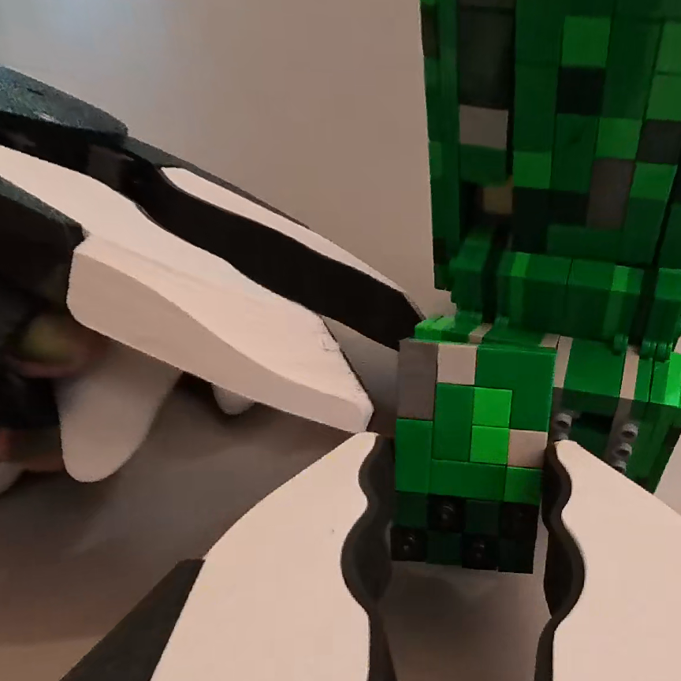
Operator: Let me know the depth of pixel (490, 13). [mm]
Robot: 120 millimetres
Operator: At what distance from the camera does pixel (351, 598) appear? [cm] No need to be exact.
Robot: 8 centimetres
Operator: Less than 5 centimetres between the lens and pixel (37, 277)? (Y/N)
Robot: N
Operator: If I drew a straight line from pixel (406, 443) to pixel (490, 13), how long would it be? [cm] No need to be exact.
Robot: 8 centimetres
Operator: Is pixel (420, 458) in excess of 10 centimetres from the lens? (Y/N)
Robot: Y
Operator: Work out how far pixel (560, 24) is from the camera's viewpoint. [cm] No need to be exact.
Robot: 12 centimetres
